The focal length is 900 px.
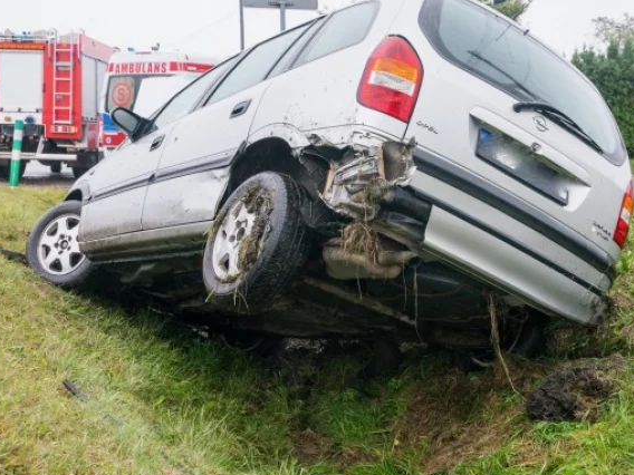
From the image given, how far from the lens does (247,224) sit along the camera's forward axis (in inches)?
164

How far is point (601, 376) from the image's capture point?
14.5 feet

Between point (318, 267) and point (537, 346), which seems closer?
point (318, 267)

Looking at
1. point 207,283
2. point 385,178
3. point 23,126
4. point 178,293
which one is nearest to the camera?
point 385,178

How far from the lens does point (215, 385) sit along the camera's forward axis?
18.7ft

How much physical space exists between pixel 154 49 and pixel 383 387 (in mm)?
12267

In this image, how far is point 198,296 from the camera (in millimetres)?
5448

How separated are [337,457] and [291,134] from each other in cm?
182

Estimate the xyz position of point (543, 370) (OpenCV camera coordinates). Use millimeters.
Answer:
(1207, 712, 4809)

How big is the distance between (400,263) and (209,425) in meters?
1.54

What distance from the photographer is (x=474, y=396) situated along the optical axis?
4.91 m

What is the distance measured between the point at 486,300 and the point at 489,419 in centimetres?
79

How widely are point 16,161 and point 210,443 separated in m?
11.4

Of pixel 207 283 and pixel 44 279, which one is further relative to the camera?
pixel 44 279

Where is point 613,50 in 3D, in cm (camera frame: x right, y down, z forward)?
(655, -413, 1984)

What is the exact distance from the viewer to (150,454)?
372 centimetres

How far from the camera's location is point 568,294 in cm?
417

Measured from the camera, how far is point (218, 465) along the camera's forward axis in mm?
4191

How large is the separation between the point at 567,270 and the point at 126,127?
329 cm

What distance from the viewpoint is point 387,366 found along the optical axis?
5.58 metres

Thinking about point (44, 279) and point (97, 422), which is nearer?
point (97, 422)

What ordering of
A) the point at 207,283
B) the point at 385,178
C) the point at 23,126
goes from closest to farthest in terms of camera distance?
the point at 385,178
the point at 207,283
the point at 23,126

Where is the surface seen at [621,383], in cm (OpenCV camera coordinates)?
(147, 70, 435)
